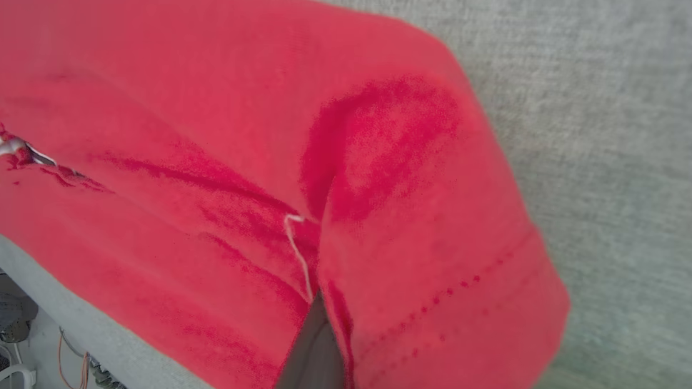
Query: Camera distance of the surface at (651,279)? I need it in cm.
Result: I'd say 7.0 centimeters.
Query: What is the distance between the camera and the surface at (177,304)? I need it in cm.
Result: Approximately 14.8 centimeters.
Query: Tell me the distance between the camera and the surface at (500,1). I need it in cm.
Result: The depth is 7.9 centimeters.
